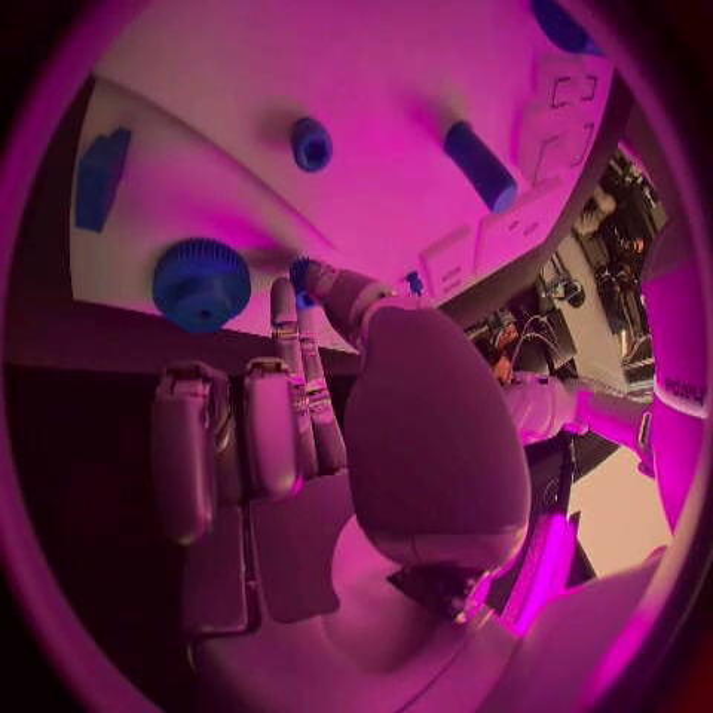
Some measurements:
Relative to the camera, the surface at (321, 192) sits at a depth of 84 millimetres.
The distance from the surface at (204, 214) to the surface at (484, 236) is 227 millimetres.
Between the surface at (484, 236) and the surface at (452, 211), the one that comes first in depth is the surface at (452, 211).
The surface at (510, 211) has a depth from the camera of 134 millimetres.
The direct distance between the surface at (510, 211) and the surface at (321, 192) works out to 178 millimetres.
